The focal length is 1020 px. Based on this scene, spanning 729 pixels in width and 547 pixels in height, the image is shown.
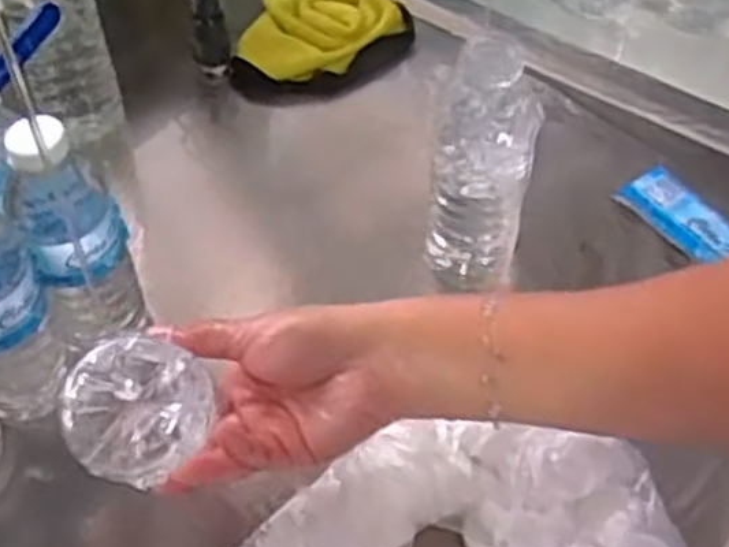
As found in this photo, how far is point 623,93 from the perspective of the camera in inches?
30.38

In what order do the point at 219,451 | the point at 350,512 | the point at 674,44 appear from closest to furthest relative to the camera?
the point at 219,451 → the point at 350,512 → the point at 674,44

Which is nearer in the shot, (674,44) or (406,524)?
(406,524)

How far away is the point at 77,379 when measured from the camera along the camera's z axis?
15.19 inches

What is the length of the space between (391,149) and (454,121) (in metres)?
0.19

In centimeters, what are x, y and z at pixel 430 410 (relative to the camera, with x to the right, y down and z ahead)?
(3.0, 6.4, 48.0)

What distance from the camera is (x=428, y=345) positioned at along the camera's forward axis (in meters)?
0.47

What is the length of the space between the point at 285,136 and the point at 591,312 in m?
0.40

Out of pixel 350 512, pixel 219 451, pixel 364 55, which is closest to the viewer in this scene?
pixel 219 451

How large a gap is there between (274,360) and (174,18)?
42.2 cm

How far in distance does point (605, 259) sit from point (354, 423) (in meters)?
0.26

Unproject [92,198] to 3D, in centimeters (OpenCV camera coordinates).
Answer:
(-14.8, -4.0, 54.5)

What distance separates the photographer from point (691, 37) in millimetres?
887

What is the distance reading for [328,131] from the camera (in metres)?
0.78

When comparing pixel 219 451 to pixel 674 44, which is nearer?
pixel 219 451

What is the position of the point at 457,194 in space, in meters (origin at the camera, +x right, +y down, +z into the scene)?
(0.055, -0.047, 0.611)

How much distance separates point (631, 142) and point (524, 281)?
143mm

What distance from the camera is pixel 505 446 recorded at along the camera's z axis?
0.53 metres

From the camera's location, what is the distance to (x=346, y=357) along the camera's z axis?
481 mm

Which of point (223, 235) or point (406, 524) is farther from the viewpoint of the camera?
point (223, 235)

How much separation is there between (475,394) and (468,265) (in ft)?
0.62

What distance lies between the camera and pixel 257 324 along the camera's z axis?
49.7cm

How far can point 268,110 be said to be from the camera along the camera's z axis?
31.23 inches
